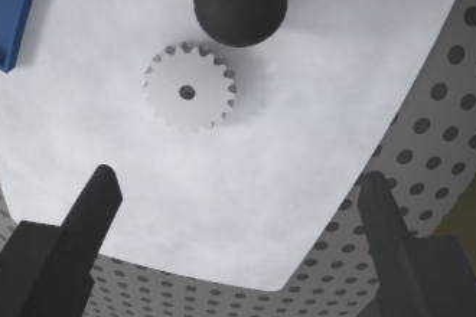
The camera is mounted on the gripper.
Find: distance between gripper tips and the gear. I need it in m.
0.075
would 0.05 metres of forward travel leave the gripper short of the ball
nope
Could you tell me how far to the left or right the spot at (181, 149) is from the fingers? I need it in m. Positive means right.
-0.045
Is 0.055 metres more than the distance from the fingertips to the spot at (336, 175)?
nope
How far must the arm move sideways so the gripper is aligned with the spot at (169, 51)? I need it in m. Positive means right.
-0.041
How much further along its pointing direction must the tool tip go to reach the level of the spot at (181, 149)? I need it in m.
0.079
